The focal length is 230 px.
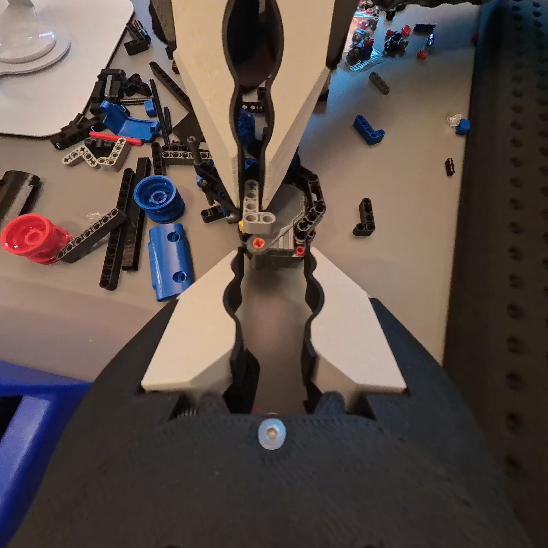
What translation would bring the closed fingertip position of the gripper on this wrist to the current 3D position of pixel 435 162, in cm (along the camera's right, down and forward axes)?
(14.8, -8.7, 6.0)

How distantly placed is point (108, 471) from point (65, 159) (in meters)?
0.250

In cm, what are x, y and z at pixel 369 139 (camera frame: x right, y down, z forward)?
(8.8, -12.4, 21.2)

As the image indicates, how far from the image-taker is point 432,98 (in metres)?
0.239

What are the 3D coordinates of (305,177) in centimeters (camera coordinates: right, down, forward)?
(1.9, -5.8, 13.8)

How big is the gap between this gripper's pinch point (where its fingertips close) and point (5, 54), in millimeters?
337

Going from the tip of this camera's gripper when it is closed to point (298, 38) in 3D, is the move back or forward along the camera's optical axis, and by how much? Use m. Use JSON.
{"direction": "back", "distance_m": 0.061}

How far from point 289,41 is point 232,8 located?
2.4 cm

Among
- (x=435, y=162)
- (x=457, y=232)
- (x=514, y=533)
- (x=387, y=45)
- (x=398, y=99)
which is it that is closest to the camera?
(x=514, y=533)

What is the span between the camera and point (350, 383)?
6.3 cm

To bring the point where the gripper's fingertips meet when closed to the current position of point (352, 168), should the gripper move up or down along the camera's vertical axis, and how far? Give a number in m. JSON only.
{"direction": "up", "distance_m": 0.079}

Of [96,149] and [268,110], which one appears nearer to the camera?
[268,110]

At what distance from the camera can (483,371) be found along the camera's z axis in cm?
13.7

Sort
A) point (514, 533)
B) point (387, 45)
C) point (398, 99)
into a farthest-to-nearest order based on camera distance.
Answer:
1. point (387, 45)
2. point (398, 99)
3. point (514, 533)

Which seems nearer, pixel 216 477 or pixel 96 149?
pixel 216 477

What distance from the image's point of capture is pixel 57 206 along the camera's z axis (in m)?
0.185

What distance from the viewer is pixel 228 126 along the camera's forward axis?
0.325 ft

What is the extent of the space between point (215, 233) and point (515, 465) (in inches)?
8.86

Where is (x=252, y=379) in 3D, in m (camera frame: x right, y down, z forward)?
(-0.014, 0.068, 0.147)

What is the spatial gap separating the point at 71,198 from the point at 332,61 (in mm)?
213

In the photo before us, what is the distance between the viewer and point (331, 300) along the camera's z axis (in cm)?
9.2

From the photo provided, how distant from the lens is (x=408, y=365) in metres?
0.067

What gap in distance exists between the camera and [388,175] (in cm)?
20.5

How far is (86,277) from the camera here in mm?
167

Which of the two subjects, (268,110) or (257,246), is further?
(257,246)

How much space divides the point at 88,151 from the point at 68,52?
0.147 m
